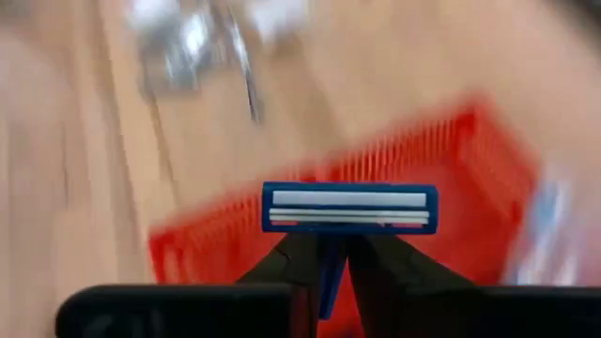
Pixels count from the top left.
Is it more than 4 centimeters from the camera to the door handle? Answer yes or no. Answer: not visible
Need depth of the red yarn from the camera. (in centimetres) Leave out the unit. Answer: not visible
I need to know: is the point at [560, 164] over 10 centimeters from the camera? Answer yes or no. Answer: yes
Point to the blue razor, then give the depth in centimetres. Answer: [349, 207], 7.7 centimeters
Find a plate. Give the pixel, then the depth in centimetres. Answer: can't see any plate
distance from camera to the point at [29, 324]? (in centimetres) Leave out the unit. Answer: 28.6
